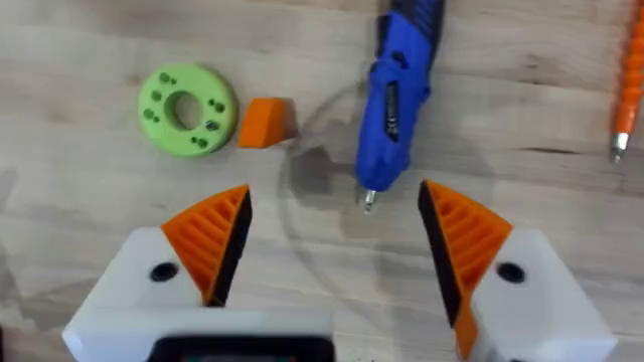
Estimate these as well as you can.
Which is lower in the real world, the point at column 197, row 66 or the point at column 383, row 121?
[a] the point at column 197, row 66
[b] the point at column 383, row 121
a
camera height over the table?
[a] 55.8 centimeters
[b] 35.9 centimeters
b
